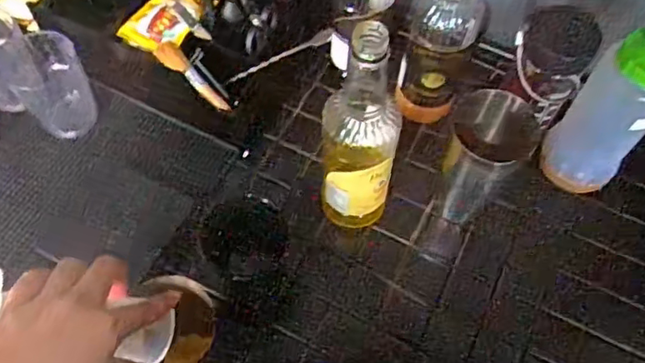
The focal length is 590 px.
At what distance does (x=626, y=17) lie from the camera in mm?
564

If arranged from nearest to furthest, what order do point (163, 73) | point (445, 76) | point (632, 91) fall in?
point (632, 91), point (445, 76), point (163, 73)

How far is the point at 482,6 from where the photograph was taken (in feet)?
2.041

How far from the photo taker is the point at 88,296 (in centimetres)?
38.2

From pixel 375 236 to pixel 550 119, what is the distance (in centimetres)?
24.2

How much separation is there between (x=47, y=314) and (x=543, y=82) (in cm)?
51.9

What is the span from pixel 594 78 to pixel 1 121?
0.686 m

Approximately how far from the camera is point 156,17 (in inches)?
27.01

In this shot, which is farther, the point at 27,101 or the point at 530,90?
the point at 27,101

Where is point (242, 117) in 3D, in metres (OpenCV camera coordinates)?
(-0.098, -0.078, 0.717)

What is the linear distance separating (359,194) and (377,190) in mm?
21

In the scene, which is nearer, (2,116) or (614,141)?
(614,141)

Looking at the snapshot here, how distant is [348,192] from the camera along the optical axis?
23.63 inches

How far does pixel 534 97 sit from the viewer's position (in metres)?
0.636

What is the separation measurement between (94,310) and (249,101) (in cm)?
38.5

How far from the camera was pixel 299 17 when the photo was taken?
67.1 cm

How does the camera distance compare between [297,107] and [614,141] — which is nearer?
[614,141]

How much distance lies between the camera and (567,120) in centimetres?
66.9

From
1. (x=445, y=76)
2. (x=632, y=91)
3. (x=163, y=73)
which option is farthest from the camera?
(x=163, y=73)

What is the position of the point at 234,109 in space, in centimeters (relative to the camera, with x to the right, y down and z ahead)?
(-10.7, -8.8, 71.5)

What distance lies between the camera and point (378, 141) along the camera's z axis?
53.5cm

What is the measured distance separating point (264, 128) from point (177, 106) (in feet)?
0.390

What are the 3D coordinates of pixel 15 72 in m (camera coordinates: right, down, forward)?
(-0.365, -0.130, 0.696)
